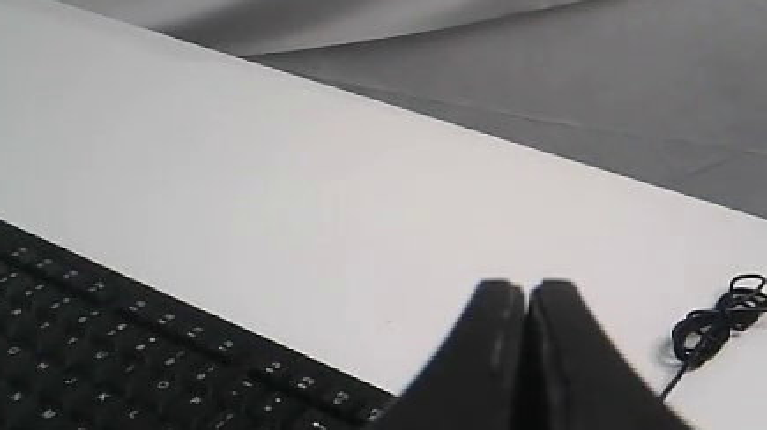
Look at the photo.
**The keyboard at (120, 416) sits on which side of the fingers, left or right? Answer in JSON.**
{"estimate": "left"}

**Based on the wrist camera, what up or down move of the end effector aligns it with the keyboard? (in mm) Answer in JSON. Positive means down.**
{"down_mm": 160}

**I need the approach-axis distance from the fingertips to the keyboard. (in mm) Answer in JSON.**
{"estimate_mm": 204}

